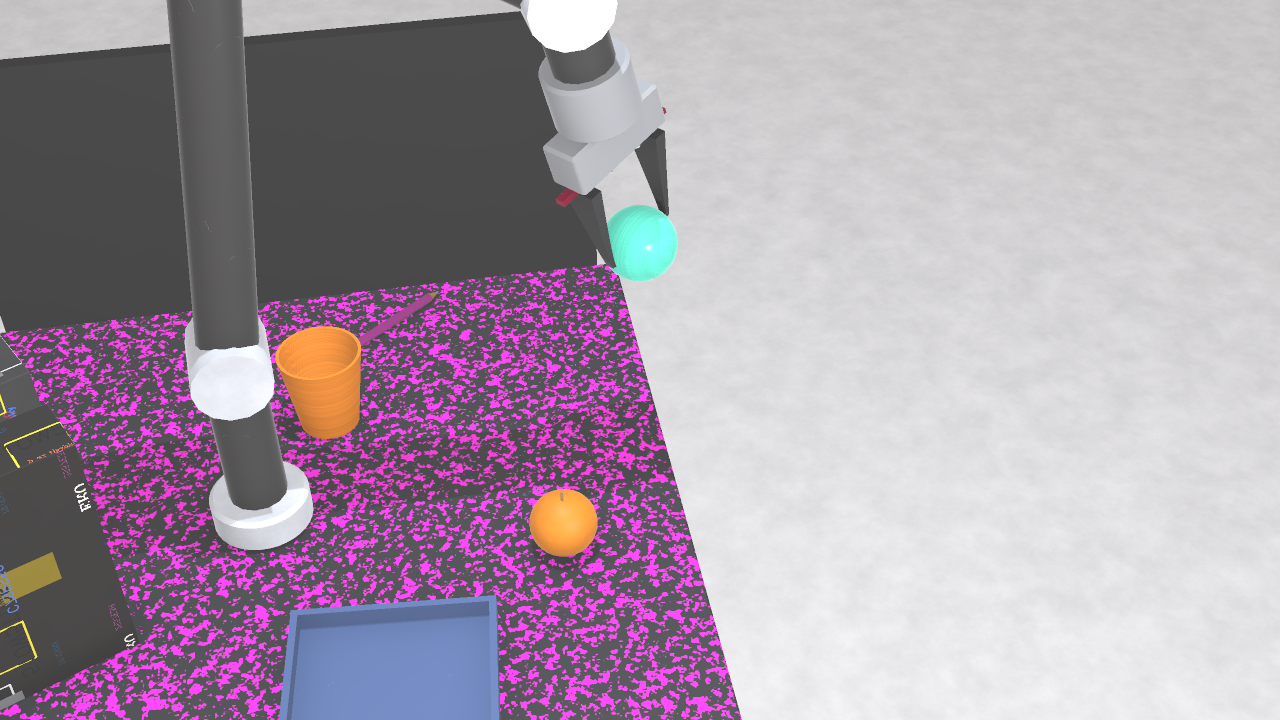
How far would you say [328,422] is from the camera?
1.512 m

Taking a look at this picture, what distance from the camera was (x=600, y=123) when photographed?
1229 millimetres

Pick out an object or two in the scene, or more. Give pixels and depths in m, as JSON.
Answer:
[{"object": "ball", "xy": [642, 242], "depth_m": 1.345}]

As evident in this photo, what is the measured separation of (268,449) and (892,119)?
2215 millimetres

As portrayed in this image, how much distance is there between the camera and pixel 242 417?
132.5cm

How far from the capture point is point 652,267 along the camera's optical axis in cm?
135.5

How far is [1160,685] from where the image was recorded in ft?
7.152

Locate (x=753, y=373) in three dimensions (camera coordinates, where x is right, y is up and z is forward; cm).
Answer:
(19.3, -2.3, 270.4)

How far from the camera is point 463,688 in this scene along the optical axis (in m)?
1.291

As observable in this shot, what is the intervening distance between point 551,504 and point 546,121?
652mm

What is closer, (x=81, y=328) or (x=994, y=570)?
(x=81, y=328)

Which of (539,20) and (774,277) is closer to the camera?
(539,20)

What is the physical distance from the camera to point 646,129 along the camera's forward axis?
4.237ft

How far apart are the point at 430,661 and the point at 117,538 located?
0.332 meters

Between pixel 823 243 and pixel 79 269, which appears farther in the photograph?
pixel 823 243

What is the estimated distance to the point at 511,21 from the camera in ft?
5.898

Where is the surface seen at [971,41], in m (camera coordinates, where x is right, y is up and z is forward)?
(0.748, 0.719, 3.592)

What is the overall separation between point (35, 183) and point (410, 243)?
1.433 ft
